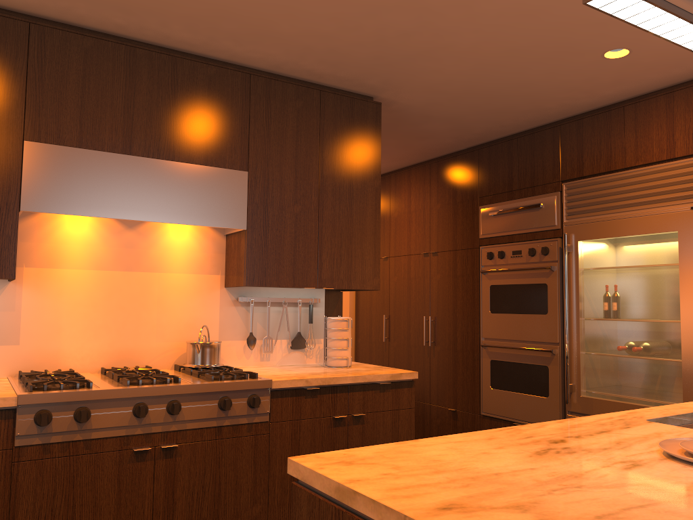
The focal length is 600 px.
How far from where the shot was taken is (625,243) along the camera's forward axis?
370 cm

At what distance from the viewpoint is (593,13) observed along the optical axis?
8.79 ft

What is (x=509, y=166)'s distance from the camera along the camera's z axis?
452 centimetres

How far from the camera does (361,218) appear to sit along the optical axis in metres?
3.64

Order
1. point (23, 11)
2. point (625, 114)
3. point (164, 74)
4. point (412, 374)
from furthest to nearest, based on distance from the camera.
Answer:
1. point (625, 114)
2. point (412, 374)
3. point (164, 74)
4. point (23, 11)

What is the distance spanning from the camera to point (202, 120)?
314 centimetres

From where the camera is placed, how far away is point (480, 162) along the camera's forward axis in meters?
4.78

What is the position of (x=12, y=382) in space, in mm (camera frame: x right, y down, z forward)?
(-1466, 539, 2634)

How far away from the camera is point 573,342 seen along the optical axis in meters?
3.95

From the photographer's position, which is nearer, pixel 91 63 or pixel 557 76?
pixel 91 63

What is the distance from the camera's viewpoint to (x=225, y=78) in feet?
10.6

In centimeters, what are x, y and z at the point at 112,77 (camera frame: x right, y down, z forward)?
(-113, -88, 291)

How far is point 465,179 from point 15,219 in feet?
11.0

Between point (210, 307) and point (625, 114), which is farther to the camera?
point (625, 114)

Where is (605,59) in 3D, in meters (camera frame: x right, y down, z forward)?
(1.37, -1.06, 3.17)

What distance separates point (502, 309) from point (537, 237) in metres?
0.61

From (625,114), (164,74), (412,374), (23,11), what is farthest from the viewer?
(625,114)

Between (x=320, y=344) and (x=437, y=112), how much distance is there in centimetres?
174

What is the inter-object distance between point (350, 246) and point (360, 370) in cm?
74

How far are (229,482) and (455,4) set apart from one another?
7.75 ft

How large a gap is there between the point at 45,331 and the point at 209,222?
96cm

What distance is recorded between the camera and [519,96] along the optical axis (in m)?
3.74

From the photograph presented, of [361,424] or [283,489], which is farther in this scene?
[361,424]
